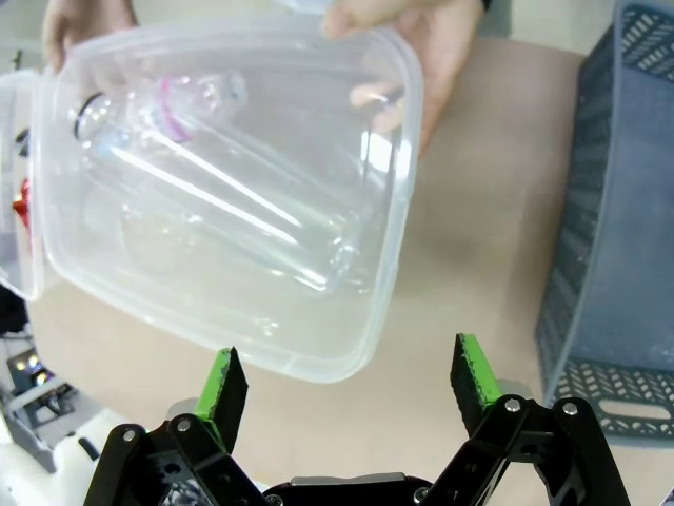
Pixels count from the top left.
- camera depth of the spot at (x=119, y=388): 0.552 metres.
- the spot at (x=429, y=422) ↔ the spot at (x=119, y=388) distance: 0.501 metres.
- estimated depth of the spot at (x=568, y=348): 0.209 metres.
- spatial distance the spot at (x=568, y=348) to the spot at (x=519, y=66): 0.239 metres.
- the spot at (x=381, y=347) vs the spot at (x=519, y=66) nearer: The spot at (x=519, y=66).
- the spot at (x=429, y=422) distance from lens: 0.388 metres.
- 3D dist the spot at (x=437, y=319) to the spot at (x=381, y=347): 0.065 metres.
